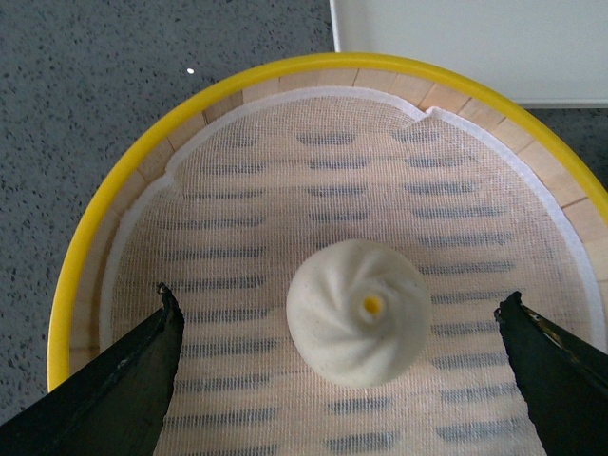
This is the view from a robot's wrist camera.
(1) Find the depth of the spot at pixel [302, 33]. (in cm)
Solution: Around 23.5 centimeters.
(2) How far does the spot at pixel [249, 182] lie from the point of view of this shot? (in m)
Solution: About 0.176 meters from the camera.
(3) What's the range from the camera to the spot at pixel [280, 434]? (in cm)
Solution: Roughly 14.8 centimeters from the viewpoint.
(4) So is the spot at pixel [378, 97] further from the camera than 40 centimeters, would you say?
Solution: No
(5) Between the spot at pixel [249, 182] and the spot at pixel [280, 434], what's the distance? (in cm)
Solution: Somewhere around 10.7 centimeters.
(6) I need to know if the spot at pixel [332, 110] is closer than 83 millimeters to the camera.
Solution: No
